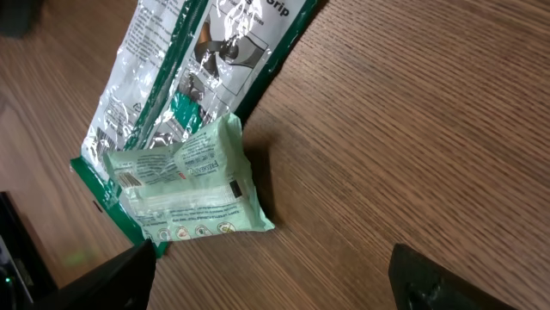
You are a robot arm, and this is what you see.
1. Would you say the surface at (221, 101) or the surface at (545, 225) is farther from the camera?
The surface at (221, 101).
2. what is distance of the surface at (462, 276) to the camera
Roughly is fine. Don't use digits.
Fourteen centimetres.
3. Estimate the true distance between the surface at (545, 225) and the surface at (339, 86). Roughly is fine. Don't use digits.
Twelve centimetres.
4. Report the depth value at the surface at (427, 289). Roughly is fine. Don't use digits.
Seven centimetres.
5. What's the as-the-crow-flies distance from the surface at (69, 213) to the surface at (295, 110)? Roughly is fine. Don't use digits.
Thirty-one centimetres.
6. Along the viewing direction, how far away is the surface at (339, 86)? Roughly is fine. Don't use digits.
Sixteen centimetres.
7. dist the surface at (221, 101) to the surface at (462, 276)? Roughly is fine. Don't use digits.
Seventeen centimetres.
